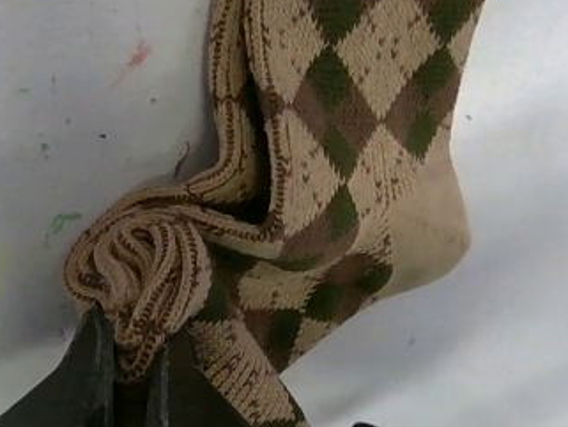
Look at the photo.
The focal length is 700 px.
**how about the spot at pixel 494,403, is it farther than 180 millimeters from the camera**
yes

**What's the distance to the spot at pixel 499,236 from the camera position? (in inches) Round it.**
10

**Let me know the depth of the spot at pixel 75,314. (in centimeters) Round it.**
16

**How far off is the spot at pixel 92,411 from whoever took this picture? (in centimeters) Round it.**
9

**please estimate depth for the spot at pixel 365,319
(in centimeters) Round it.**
23

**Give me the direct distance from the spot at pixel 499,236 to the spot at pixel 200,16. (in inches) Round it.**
6

